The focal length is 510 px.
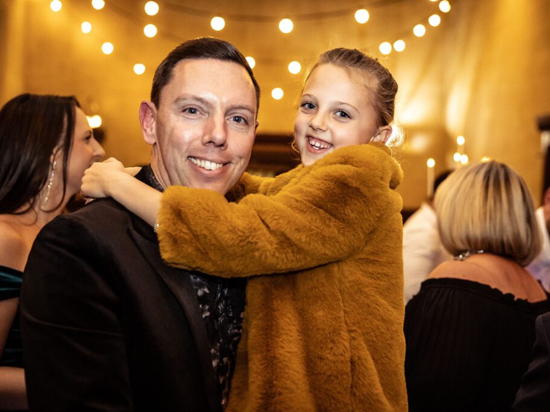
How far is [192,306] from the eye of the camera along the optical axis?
1.16 metres

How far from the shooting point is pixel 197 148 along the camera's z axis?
1317 mm

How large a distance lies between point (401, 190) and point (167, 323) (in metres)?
7.95

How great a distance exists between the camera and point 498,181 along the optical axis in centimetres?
226

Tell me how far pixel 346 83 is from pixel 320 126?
18cm

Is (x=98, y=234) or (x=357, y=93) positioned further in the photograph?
(x=357, y=93)

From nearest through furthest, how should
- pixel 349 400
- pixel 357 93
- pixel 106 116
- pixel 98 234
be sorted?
pixel 98 234, pixel 349 400, pixel 357 93, pixel 106 116

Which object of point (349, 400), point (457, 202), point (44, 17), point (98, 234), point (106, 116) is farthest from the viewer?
point (106, 116)

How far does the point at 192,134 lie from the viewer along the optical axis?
132 cm

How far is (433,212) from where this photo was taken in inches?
145

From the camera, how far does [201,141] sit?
4.32 ft

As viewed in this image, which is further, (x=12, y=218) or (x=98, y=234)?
(x=12, y=218)

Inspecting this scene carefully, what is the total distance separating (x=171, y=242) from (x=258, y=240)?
0.21m

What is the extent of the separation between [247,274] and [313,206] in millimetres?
265

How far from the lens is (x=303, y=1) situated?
8800 millimetres

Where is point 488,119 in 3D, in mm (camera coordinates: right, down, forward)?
(2861, -1160, 6902)

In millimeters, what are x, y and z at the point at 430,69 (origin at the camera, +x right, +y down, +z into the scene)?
(2648, -2331, 8722)

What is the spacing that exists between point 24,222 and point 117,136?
6612 millimetres

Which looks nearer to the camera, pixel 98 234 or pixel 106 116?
pixel 98 234

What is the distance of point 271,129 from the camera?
8.59m

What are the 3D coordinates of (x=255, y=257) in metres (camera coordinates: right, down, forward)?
(-0.05, 0.12, 1.23)

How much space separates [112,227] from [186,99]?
0.39m

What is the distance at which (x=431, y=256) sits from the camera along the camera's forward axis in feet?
11.1
